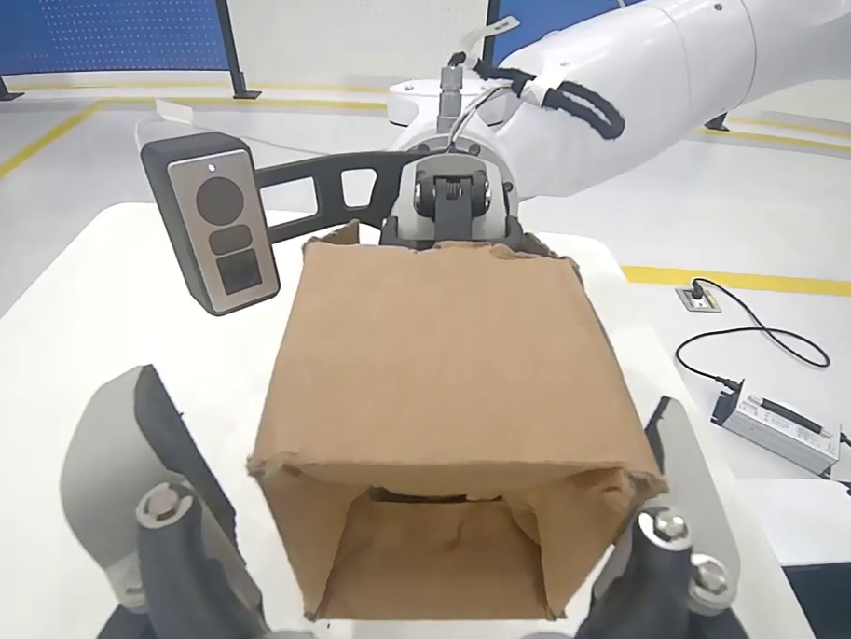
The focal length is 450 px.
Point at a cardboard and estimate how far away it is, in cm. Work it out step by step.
Location: (451, 453)
Edges: (261, 422), (639, 422)
Apparent size = 639 - 261 = 378 px
Actual size ~ 7.6 cm
Distance from the camera = focal length * actual size / apparent size = 450 * 7.6 / 378 = 9.0 cm
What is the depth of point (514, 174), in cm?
25.1
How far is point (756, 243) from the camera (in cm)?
176.8
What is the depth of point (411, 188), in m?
0.169
